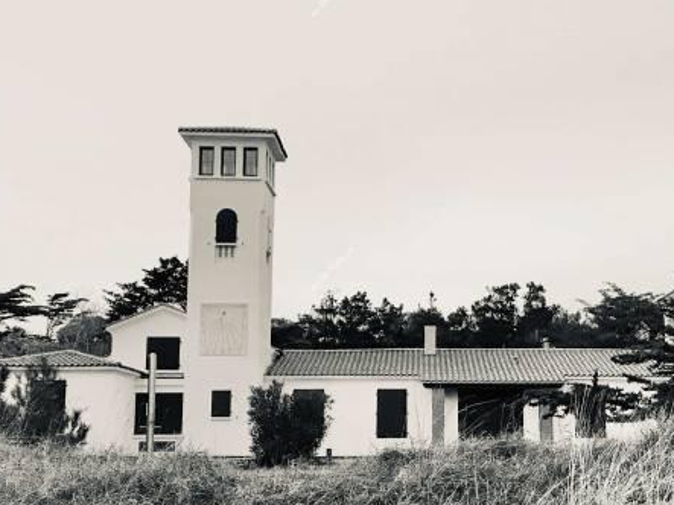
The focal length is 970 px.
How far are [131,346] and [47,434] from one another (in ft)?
63.3

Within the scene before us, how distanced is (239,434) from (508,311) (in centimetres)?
2510

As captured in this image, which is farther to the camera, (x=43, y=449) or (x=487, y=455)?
(x=43, y=449)

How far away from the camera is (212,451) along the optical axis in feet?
98.2

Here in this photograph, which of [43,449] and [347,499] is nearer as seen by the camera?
[347,499]

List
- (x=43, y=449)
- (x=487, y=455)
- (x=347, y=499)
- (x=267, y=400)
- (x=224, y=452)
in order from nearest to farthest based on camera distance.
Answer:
(x=347, y=499) → (x=487, y=455) → (x=43, y=449) → (x=267, y=400) → (x=224, y=452)

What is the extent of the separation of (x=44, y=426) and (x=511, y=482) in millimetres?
13093

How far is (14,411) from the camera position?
17.9 metres

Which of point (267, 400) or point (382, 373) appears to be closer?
point (267, 400)

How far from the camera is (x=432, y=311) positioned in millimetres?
51577

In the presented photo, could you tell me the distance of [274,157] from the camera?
35586 millimetres

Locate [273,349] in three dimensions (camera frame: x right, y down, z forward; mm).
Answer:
(-2318, 3509, 35307)

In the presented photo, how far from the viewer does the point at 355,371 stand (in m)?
32.7

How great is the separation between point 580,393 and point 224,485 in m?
6.45

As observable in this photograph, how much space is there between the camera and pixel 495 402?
107ft

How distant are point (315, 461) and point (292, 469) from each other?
508 centimetres

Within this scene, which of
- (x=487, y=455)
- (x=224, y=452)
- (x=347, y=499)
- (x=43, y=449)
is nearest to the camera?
(x=347, y=499)

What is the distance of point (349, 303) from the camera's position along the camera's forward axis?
4957 cm

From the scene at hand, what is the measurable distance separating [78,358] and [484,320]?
24680 mm

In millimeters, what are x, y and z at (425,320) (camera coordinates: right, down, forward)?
(4570, 3509, 50205)

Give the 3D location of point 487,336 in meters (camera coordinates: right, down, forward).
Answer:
(7.66, 4.30, 49.21)

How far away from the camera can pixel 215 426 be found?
3200cm

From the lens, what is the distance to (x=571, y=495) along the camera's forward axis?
6.18m
